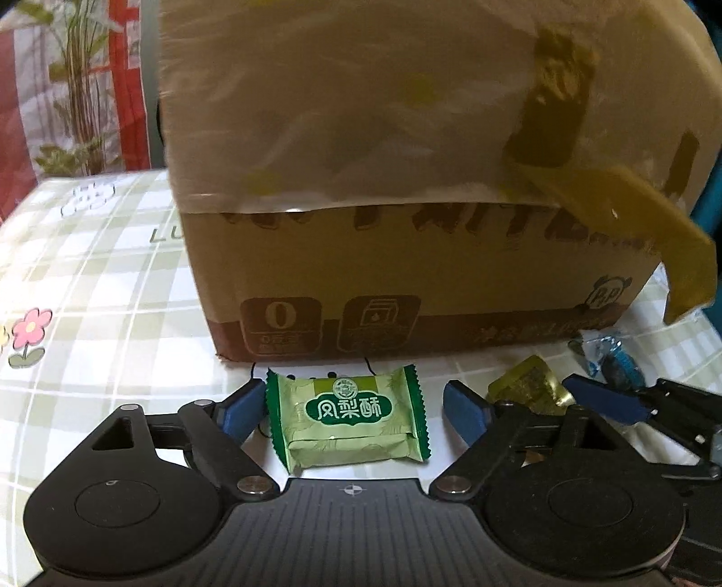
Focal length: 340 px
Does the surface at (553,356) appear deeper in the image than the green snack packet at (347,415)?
yes
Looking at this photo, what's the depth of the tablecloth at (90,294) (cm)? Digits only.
18.5
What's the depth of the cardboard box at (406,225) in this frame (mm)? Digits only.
119
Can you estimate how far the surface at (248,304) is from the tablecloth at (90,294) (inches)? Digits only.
6.0
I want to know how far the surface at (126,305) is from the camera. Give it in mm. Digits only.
185
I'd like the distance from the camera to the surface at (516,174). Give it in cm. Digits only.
10.6
